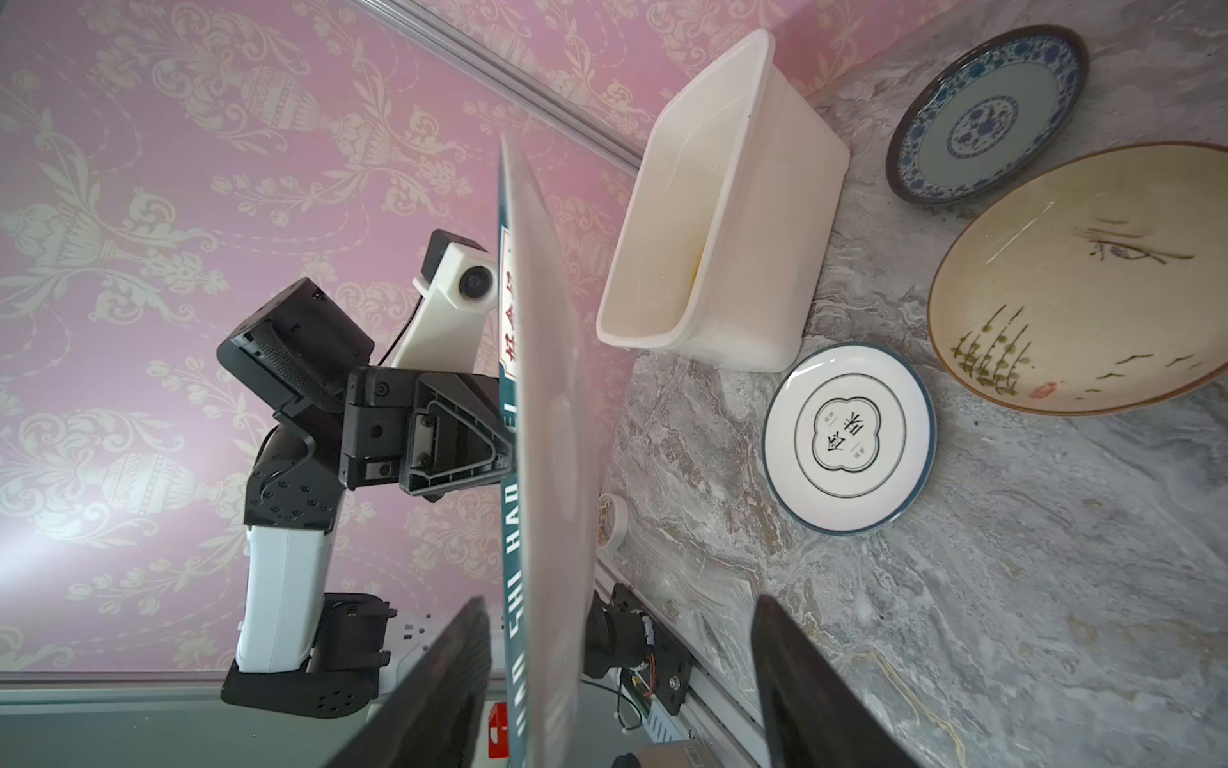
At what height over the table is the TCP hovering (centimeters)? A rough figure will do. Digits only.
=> 36
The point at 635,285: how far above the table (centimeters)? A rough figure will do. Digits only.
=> 14
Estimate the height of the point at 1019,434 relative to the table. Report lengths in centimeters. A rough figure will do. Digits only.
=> 0
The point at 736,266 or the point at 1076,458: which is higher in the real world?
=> point at 736,266
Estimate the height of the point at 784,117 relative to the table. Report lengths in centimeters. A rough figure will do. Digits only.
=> 13
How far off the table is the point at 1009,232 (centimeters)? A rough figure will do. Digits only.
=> 2
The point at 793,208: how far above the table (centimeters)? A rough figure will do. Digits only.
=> 7
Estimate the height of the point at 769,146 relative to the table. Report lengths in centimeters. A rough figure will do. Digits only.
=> 13
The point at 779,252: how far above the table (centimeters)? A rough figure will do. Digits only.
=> 8
